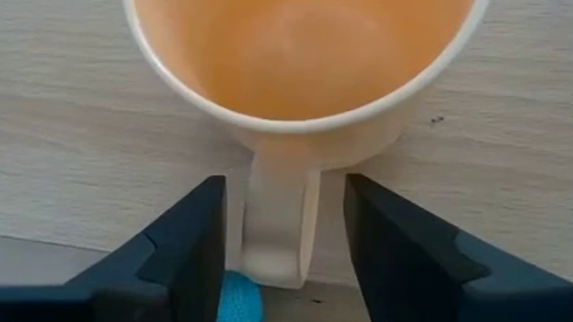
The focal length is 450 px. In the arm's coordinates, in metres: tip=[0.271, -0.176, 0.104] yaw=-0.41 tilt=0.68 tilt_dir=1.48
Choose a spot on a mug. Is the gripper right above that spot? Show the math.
Mug: pixel (310, 0)
Going straight down, the gripper lands at: (296, 196)
Offset right in the picture ≈ 0.004 m
Offset up in the picture ≈ 0.068 m
Picture right, in the arm's axes = (cos(yaw), sin(yaw)) = (cos(-0.41), sin(-0.41)) = (0.917, -0.399)
Picture up, in the arm's axes = (-sin(yaw), cos(yaw)) = (0.399, 0.917)
Move = offset right × picture right + offset up × picture up = 0.004 × (0.917, -0.399) + 0.068 × (0.399, 0.917) = (0.031, 0.061) m
New position = tip + move = (0.271, -0.176) + (0.031, 0.061) = (0.302, -0.115) m
Length of the move = √(0.031² + 0.061²) = 0.068 m
Lined up (within 0.02 m)? 0.068 ≥ 0.02, so no
